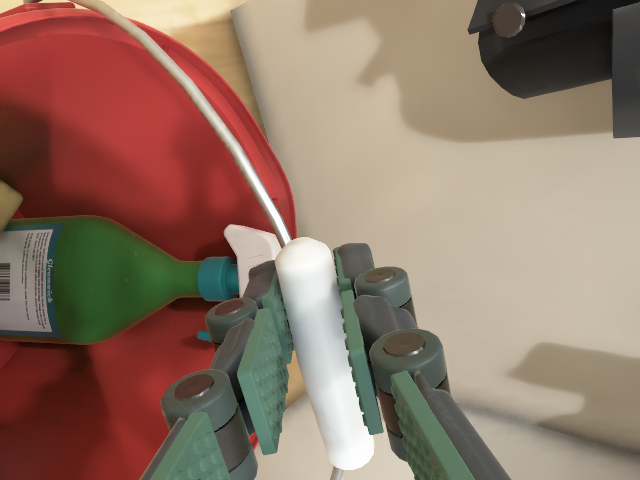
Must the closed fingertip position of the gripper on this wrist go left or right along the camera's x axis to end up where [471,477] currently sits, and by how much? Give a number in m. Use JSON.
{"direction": "right", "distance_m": 0.024}

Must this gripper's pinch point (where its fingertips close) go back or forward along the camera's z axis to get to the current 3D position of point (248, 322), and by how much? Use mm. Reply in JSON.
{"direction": "back", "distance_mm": 29}

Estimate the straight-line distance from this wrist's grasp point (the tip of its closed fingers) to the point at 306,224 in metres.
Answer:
0.624

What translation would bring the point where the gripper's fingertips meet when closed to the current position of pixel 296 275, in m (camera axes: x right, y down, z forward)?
(-0.006, -0.012, -0.016)

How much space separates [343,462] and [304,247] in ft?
0.269

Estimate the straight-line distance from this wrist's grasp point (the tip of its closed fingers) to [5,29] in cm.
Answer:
16.2

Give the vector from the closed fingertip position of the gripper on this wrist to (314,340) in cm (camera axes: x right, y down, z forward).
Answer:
(0.0, 1.0, -0.9)

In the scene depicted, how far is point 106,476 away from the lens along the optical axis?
0.319 m

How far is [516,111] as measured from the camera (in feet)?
1.642

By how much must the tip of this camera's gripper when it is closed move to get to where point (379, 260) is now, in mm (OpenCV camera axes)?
(86, 7, 543)

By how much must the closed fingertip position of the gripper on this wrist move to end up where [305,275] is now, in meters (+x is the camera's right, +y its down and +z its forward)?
(-0.003, -0.012, -0.016)

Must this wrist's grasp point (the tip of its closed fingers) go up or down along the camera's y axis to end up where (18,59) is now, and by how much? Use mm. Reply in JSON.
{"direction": "up", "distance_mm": 113}

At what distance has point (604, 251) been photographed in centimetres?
49.5

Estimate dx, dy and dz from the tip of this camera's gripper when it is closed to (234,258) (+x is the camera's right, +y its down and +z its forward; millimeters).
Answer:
(-62, -8, 207)

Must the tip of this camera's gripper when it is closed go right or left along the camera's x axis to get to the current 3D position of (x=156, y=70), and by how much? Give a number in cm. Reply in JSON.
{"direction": "left", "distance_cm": 9.6}

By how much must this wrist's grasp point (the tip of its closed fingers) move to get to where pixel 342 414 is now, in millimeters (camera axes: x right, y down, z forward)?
(9, 37, 2)

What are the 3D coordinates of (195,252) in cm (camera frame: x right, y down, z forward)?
(-10.2, 1.0, 41.4)

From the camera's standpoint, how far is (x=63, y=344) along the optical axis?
443mm
